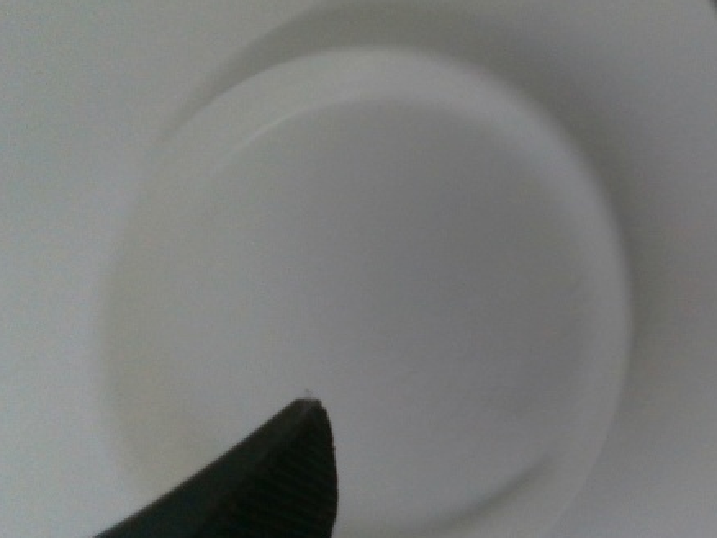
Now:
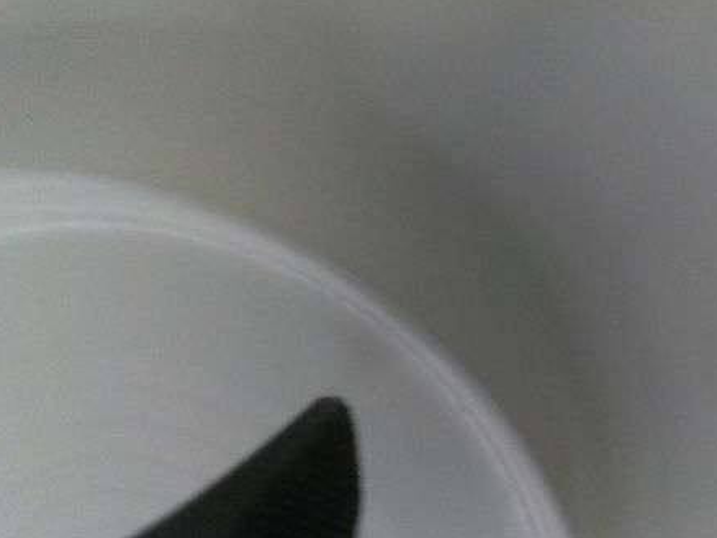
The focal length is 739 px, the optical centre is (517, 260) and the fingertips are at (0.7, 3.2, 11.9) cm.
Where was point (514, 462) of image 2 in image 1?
[600, 241]
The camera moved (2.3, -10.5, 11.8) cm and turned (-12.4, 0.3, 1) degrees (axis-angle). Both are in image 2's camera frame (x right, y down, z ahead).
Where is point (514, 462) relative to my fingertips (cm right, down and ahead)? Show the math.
Match in image 1: (600, 241)
Lens distortion: small
With the camera's turn undone = (600, 241) rotated by (12.4, -0.3, -1) degrees = (597, 76)
Shift in y = 76 - 462 = -386 px
Pixels from centre = 76 - 260 = -184 px
Depth = (focal length * move down - pixels from centre * move ahead) / shift = (739 * (-10.5) - (-184) * 11.8) / (-386) = (-7759.5 - (-2171.2)) / (-386) = -5588.3 / (-386) = 14.5 cm
Right of the camera = (x - centre x) * depth / focal length = (514 - 517) * 14.5 / 739 = -0.1 cm
Down from the camera = (y - centre y) * depth / focal length = (462 - 260) * 14.5 / 739 = 4.0 cm
From the fingertips = (right, down, depth) - fingertips = (-0.1, 4.0, 14.5) - (0.7, 3.2, 11.9) = (-0.8, 0.8, 2.6) cm
If I closed now, would that point be between the fingertips? no
